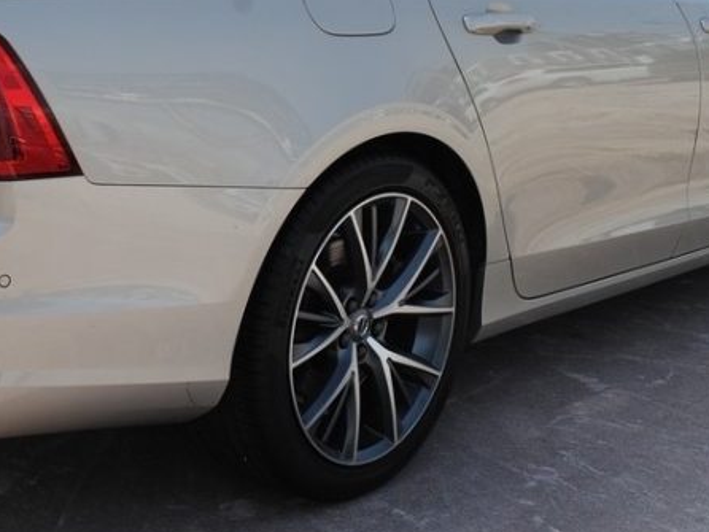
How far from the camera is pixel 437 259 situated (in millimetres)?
3270

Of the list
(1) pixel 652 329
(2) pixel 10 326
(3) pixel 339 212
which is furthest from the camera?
(1) pixel 652 329

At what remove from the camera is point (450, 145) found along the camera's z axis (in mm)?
3165

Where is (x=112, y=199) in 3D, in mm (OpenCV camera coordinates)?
(-441, -120, 2440)

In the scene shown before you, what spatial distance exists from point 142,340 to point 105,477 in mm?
778

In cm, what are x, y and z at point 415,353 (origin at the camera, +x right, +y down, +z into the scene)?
(14, 21, 329)

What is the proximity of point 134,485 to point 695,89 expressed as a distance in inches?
79.0

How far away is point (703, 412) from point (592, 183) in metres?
0.72

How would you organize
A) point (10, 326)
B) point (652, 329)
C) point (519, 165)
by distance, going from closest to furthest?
point (10, 326), point (519, 165), point (652, 329)

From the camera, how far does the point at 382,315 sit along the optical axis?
312 centimetres

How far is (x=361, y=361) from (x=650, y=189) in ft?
4.06

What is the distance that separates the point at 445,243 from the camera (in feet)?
10.7

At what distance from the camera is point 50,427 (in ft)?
8.44

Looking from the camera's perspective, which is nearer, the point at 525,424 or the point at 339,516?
the point at 339,516

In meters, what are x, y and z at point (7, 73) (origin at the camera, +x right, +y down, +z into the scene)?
(-0.61, -0.34, 2.31)

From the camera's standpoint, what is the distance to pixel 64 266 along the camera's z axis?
2.40 meters

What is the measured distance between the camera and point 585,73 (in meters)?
3.58

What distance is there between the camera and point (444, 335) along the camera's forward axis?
10.9 ft

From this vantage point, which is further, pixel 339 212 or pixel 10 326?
pixel 339 212

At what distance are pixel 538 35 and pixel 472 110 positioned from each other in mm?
347

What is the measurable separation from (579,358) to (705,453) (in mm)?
733

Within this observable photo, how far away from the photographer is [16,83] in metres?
2.31

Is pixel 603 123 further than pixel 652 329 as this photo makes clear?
No
